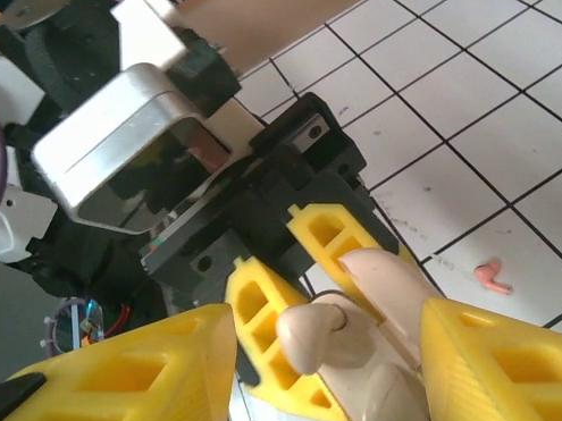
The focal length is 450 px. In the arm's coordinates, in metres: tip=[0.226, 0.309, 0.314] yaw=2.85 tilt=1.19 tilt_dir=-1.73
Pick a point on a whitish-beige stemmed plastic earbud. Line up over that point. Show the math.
Whitish-beige stemmed plastic earbud: pixel (304, 327)
Spot straight below the gripper: (358, 360)
Error right in the picture ~ -0.008 m
Error up in the picture ~ 0.004 m
Picture right, in the arm's axes = (cos(yaw), sin(yaw)) = (cos(2.85), sin(2.85)) = (-0.958, 0.287)
Picture up, in the arm's axes = (-sin(yaw), cos(yaw)) = (-0.287, -0.958)
Move = error right * picture right + error up * picture up = -0.008 * (-0.958, 0.287) + 0.004 * (-0.287, -0.958) = (0.007, -0.006) m
Goal = tip + move = (0.226, 0.309) + (0.007, -0.006) = (0.233, 0.303) m
Length of the move = sqrt(0.007**2 + (-0.006)**2) = 0.009 m
Lined up before the move (within 0.02 m)? 0.009 < 0.02, so yes
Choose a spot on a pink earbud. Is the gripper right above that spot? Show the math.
Pink earbud: pixel (486, 272)
Spot straight below the gripper: (358, 360)
Error right in the picture ~ 0.051 m
Error up in the picture ~ 0.137 m
Picture right, in the arm's axes = (cos(yaw), sin(yaw)) = (cos(2.85), sin(2.85)) = (-0.958, 0.287)
Picture up, in the arm's axes = (-sin(yaw), cos(yaw)) = (-0.287, -0.958)
Move = error right * picture right + error up * picture up = 0.051 * (-0.958, 0.287) + 0.137 * (-0.287, -0.958) = (-0.088, -0.117) m
Goal = tip + move = (0.226, 0.309) + (-0.088, -0.117) = (0.138, 0.192) m
Length of the move = sqrt((-0.088)**2 + (-0.117)**2) = 0.146 m
Lined up (within 0.02 m)? 0.146 >= 0.02, so no
